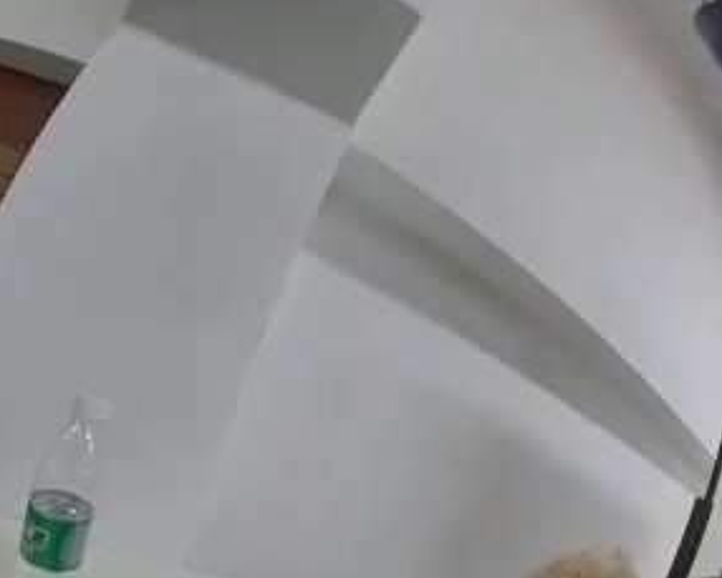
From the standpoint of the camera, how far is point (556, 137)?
93.7cm

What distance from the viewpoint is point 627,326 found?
3.240 feet

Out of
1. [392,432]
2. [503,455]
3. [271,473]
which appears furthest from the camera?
[503,455]

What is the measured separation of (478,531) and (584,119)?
3.856 feet

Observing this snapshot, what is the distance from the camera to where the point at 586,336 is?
96.2cm

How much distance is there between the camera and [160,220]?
1.548ft

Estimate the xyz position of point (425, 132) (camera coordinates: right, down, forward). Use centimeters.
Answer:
(12.1, -30.0, 74.1)

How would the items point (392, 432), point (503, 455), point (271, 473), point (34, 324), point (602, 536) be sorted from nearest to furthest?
point (34, 324)
point (271, 473)
point (392, 432)
point (503, 455)
point (602, 536)

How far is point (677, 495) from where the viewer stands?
4.736 ft

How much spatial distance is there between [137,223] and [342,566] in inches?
29.94

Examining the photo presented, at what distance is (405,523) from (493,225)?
26.79 inches

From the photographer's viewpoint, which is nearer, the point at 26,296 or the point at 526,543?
the point at 26,296

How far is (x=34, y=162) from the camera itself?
0.412 metres

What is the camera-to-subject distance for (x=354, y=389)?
0.745m

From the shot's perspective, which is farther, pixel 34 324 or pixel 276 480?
pixel 276 480

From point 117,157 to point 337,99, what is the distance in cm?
32.2

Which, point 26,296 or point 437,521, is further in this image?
point 437,521

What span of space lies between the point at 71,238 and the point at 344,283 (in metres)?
0.485

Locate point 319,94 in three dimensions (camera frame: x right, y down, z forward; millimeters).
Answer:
(-59, -297, 581)

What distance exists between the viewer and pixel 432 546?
0.772 meters

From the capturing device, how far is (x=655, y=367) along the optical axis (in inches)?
41.64

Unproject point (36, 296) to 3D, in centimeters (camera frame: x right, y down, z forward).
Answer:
(-39.8, -1.7, 39.0)

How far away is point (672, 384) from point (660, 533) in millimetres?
958
